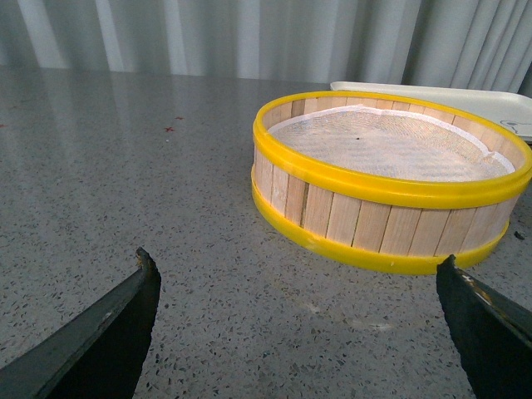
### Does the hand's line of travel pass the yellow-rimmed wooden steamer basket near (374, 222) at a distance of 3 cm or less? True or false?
False

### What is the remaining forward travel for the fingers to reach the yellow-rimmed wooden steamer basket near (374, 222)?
92 mm

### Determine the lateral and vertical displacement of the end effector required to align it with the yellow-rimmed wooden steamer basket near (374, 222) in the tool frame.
57 mm to the right and 41 mm down

